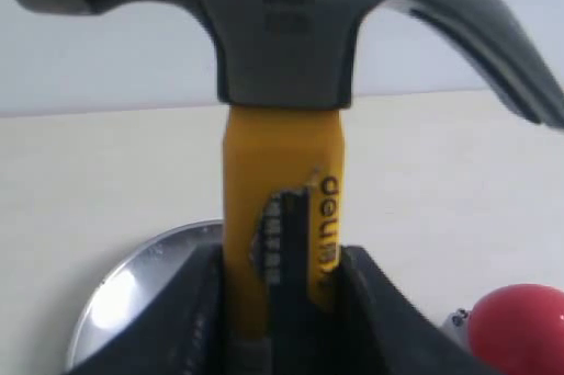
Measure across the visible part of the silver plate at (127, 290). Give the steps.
Actual size ≈ 12.0 cm
Edge pixels: (70, 342), (205, 221)
Size in the image = √((205 − 70)² + (342 − 221)²) = 181 px
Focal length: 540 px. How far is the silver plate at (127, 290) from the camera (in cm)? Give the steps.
Distance = focal length × actual size / size in the image = 540 × 12.0 / 181 = 35.8 cm
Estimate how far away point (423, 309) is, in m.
0.405
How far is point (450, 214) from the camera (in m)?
0.482
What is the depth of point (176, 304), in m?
0.088
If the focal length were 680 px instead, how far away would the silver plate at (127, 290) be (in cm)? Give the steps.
Distance = focal length × actual size / size in the image = 680 × 12.0 / 181 = 45.1 cm
